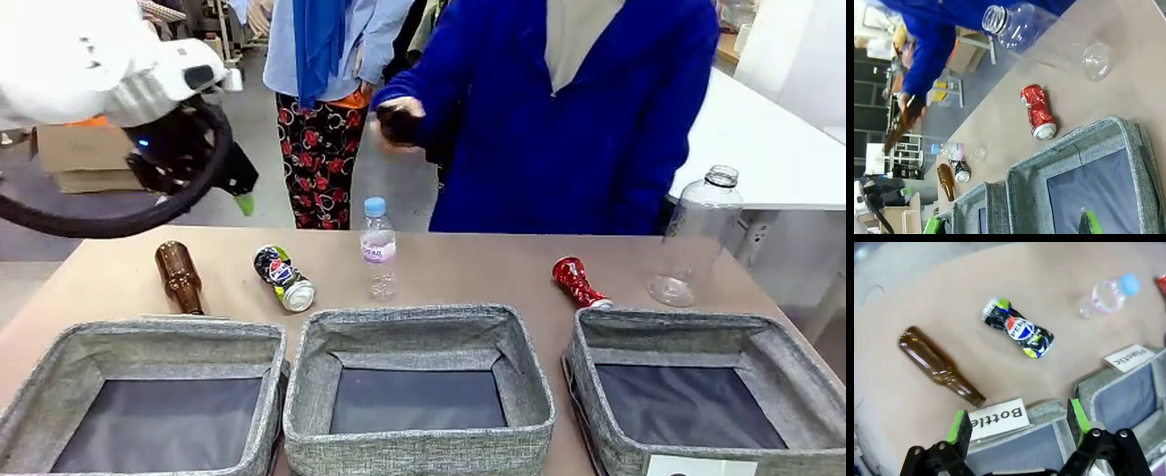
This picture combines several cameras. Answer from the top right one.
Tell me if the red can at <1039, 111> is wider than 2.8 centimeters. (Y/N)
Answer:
Y.
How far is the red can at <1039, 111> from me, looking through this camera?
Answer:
It's 51.9 centimeters away.
